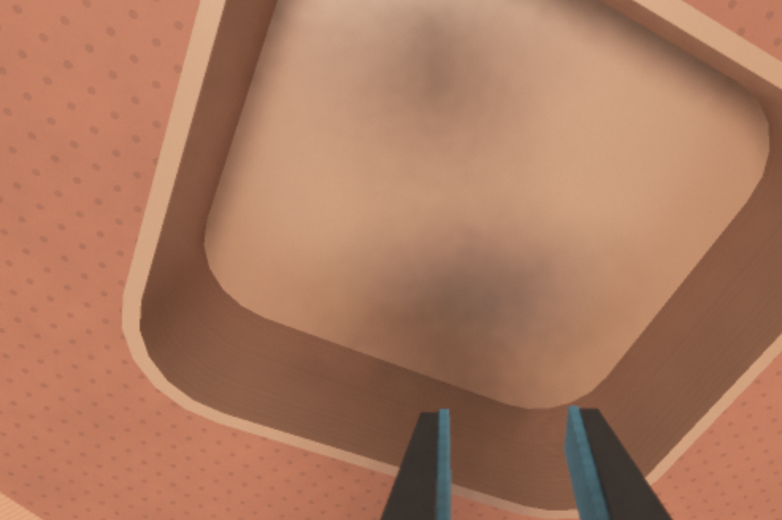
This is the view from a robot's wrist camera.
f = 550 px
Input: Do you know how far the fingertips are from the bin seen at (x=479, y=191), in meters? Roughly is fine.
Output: 0.15 meters
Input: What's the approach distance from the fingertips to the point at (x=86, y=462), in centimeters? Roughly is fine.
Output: 14 centimeters
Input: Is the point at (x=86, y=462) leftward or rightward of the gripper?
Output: left
